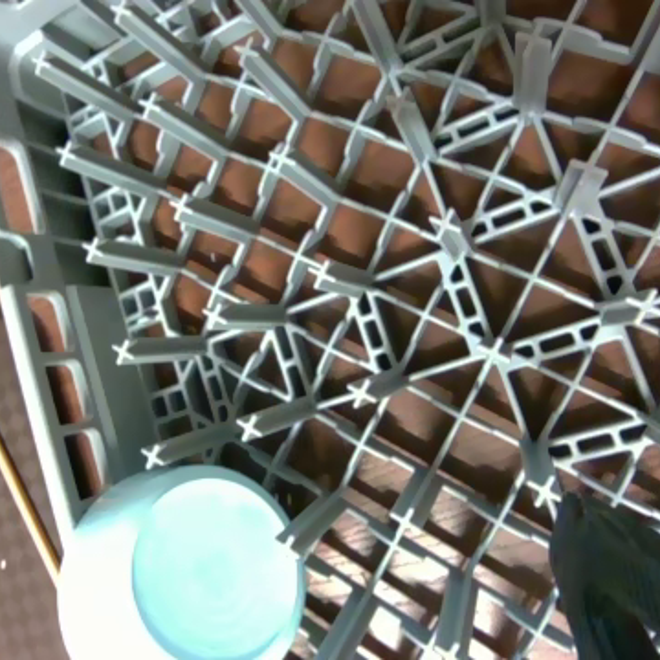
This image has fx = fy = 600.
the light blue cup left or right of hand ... left
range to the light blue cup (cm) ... 25.5
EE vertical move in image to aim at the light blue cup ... down
